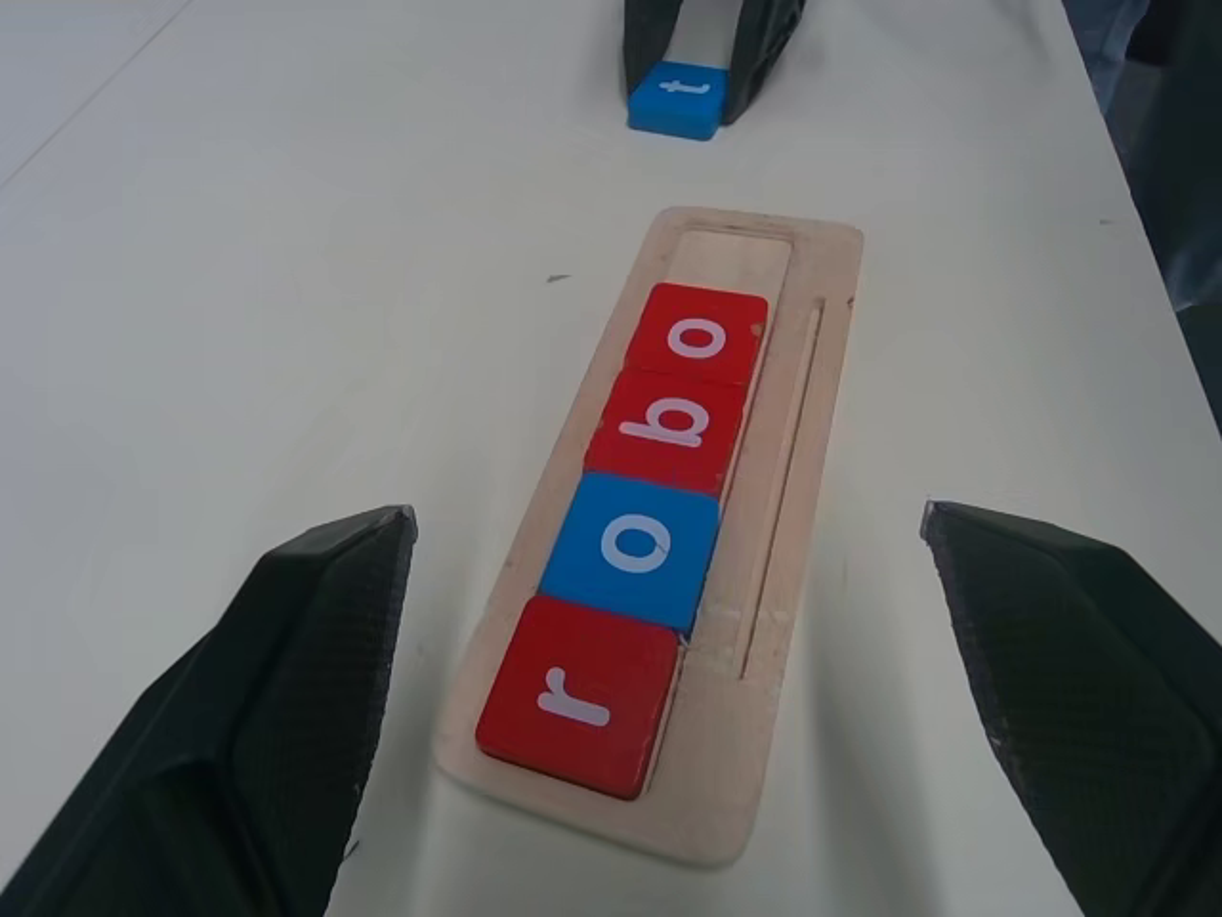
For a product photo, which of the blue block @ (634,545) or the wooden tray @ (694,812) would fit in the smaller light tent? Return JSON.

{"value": "the blue block"}

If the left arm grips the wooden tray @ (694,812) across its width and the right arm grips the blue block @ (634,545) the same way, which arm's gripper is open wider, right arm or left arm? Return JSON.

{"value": "left arm"}

